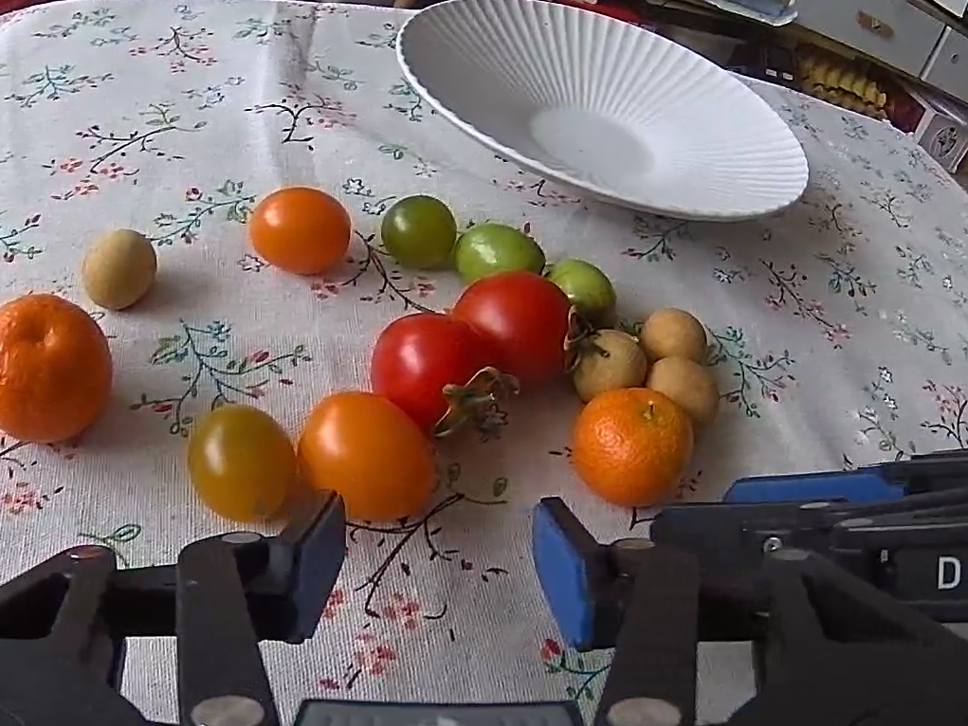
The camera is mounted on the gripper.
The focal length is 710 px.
Q1. If the camera had to face the mandarin at x=40, y=359 squarely, which way would it rotate, right or left?
A1. left

Q2. From the camera's view, to catch the mandarin at x=40, y=359 before it topples sideways into the smooth orange tomato at x=298, y=226, put the support on its right or left side?
A2. right

Q3. If you crop this photo a little at a time from the top edge, which of the smooth orange tomato at x=298, y=226 or the mandarin at x=40, y=359 gets cut off first?
A3. the smooth orange tomato

